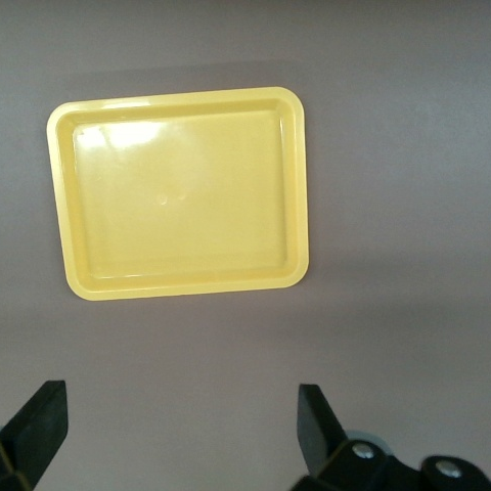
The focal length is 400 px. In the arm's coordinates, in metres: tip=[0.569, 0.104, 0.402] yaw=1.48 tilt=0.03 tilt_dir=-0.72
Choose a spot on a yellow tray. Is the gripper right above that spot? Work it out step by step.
Yellow tray: at (181, 198)
Spot straight below the gripper: (206, 249)
Gap right in the picture ≈ -0.034 m
Gap up in the picture ≈ 0.072 m
Picture right, in the arm's axes = (cos(yaw), sin(yaw)) = (cos(1.48), sin(1.48)) = (0.091, 0.996)
Picture up, in the arm's axes = (-sin(yaw), cos(yaw)) = (-0.996, 0.091)
Move = gap right × picture right + gap up × picture up = -0.034 × (0.091, 0.996) + 0.072 × (-0.996, 0.091) = (-0.075, -0.027) m
Target = tip + move = (0.569, 0.104) + (-0.075, -0.027) = (0.494, 0.077) m
Length of the move = √((-0.075)² + (-0.027)²) = 0.080 m
Lined up (within 0.02 m)? 0.080 ≥ 0.02, so no
